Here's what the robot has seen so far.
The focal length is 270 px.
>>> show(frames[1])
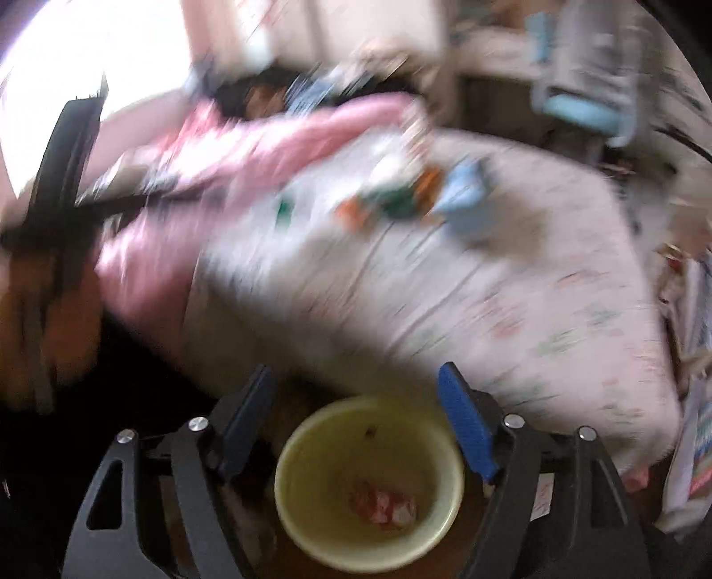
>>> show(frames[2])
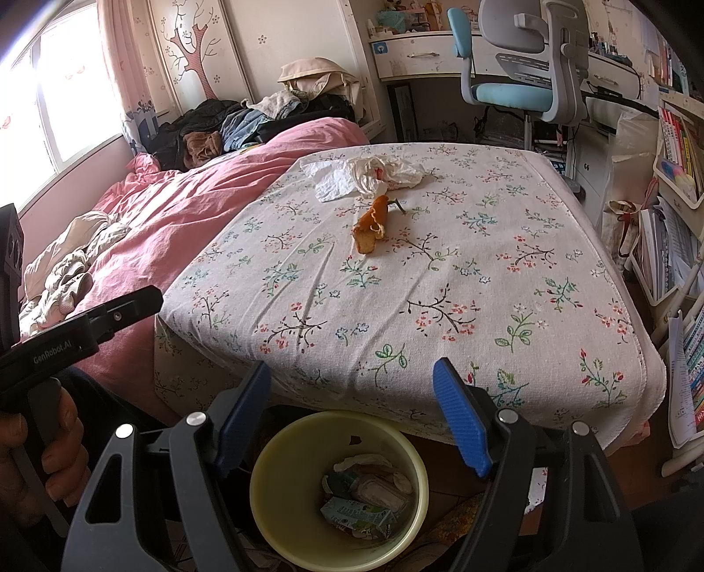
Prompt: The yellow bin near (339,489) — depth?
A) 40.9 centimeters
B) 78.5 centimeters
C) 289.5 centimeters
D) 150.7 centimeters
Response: A

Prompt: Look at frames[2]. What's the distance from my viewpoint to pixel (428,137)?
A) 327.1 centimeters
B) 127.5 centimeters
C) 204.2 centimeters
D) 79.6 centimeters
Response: B

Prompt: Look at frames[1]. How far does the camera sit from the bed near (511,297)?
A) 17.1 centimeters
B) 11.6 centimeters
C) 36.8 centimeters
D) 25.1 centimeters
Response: A

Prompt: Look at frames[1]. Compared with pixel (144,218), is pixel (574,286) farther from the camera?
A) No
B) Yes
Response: A

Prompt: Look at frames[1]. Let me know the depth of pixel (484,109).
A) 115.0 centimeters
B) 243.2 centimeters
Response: A

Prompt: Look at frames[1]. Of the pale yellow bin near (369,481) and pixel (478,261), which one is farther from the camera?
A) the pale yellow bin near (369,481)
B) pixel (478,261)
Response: A

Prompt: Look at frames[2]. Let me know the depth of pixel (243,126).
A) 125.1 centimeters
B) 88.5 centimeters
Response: B

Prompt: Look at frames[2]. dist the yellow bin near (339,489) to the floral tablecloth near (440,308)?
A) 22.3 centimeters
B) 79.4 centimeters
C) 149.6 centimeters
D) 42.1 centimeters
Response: D

